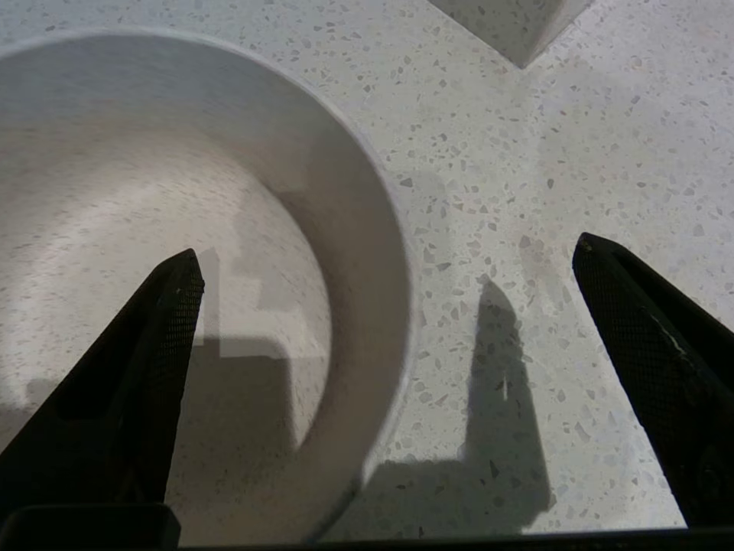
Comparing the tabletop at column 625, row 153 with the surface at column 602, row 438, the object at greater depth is the tabletop at column 625, row 153.
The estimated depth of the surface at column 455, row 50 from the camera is twenty-two centimetres.
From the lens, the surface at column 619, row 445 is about seventeen centimetres away.
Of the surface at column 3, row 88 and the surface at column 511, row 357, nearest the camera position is the surface at column 3, row 88.
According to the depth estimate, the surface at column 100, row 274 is sixteen centimetres from the camera.
